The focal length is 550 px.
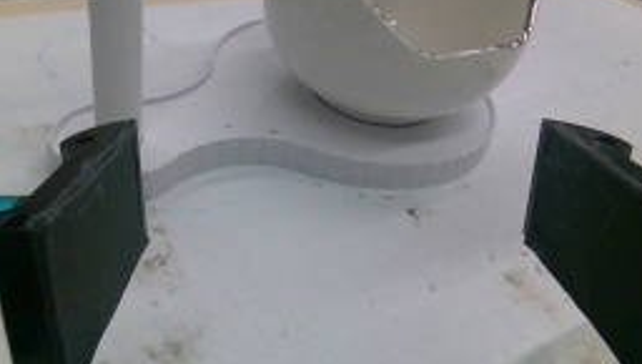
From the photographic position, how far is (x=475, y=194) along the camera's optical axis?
277 mm

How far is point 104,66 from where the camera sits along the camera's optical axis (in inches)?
8.11

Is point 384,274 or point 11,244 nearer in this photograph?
point 11,244

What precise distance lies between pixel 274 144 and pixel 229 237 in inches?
2.19

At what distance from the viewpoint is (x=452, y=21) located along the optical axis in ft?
1.03

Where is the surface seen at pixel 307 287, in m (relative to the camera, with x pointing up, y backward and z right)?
(-0.040, -0.211, -0.006)

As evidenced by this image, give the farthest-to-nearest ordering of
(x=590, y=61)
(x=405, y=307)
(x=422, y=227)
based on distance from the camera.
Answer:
(x=590, y=61) > (x=422, y=227) > (x=405, y=307)

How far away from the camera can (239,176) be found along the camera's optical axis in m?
0.25

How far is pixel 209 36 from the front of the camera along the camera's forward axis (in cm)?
35.3

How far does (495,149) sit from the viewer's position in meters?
0.32

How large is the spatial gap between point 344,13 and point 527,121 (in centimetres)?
17.3

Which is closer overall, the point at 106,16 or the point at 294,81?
the point at 106,16

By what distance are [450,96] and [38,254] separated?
21.2 cm

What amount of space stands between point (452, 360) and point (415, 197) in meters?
0.09

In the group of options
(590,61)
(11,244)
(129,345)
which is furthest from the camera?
(590,61)

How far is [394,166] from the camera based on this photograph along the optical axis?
0.861 ft

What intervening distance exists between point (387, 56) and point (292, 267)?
3.78 inches

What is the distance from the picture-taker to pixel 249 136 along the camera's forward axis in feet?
0.83

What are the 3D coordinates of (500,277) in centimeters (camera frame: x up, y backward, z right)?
(-4.0, -23.7, 7.5)

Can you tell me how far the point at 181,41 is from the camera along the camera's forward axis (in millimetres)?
338

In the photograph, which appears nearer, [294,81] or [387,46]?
[387,46]

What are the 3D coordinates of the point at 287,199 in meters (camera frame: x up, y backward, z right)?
(-0.008, -0.247, -0.016)
